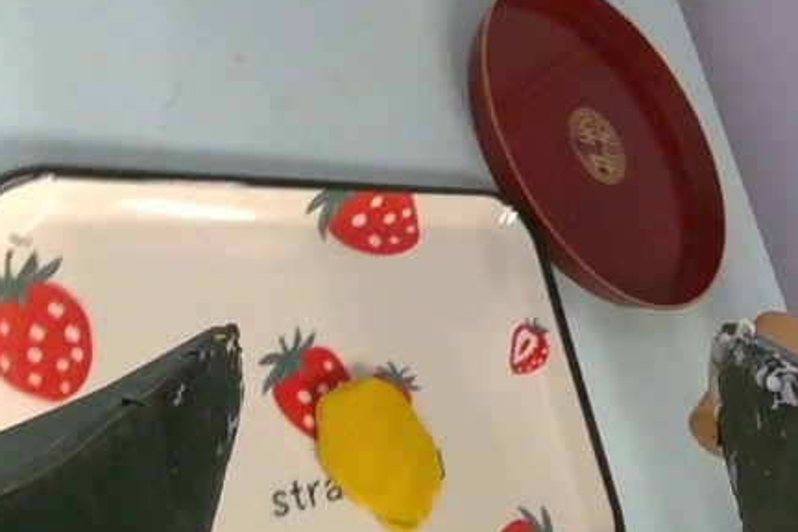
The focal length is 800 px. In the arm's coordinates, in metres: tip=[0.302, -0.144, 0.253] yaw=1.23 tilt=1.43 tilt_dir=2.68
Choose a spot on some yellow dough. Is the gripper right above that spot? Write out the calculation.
Yellow dough: at (375, 442)
Where the gripper would land: (69, 526)
Error right in the picture ≈ 0.136 m
Error up in the picture ≈ 0.057 m
Picture right, in the arm's axes = (cos(yaw), sin(yaw)) = (cos(1.23), sin(1.23)) = (0.334, 0.942)
Picture up, in the arm's axes = (-sin(yaw), cos(yaw)) = (-0.942, 0.334)
Move = error right · picture right + error up · picture up = 0.136 · (0.334, 0.942) + 0.057 · (-0.942, 0.334) = (-0.008, 0.147) m
Goal = tip + move = (0.302, -0.144) + (-0.008, 0.147) = (0.294, 0.003) m
Length of the move = √((-0.008)² + 0.147²) = 0.147 m
Lined up (within 0.02 m)? 0.147 ≥ 0.02, so no
